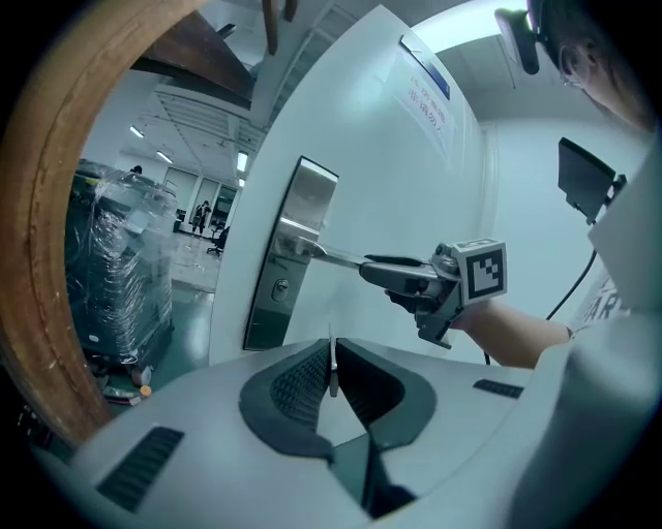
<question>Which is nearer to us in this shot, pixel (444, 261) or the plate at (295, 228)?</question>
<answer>pixel (444, 261)</answer>
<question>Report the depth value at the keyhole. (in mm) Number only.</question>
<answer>239</answer>
